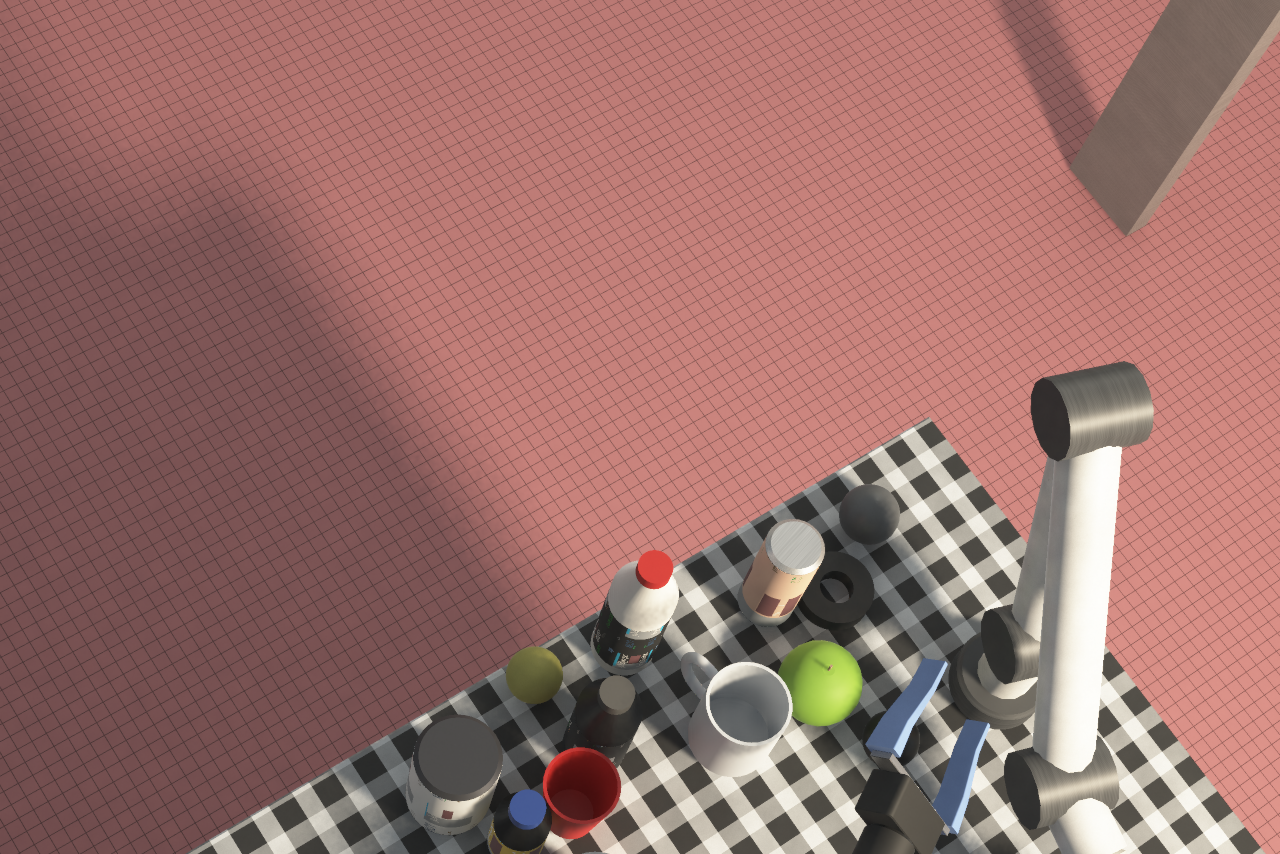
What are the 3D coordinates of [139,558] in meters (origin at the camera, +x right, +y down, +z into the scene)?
(-0.658, 0.173, 2.917)

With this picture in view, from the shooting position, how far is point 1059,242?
132.54 inches

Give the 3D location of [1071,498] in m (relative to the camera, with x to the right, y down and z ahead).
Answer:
(0.341, 0.057, 1.754)

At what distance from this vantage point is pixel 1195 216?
11.245 ft

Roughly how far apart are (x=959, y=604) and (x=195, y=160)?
1560 millimetres

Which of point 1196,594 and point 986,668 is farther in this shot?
point 1196,594

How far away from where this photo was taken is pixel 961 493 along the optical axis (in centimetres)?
213.0

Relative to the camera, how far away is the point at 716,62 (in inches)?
134.44

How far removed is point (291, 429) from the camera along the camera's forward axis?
303.2 centimetres

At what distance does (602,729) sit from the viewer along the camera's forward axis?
1855 millimetres

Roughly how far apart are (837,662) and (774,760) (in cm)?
10.8

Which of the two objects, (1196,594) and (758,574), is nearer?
(758,574)

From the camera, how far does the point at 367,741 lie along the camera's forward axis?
2.856m

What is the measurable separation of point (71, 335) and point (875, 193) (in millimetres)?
1199

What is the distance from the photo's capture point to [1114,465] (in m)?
1.747

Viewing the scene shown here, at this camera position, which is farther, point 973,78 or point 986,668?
point 973,78

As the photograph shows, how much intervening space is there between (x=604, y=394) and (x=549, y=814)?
134.2cm

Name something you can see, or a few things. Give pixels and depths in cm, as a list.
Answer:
- ball [534,675]: 193.0 cm
- mug [735,715]: 199.0 cm
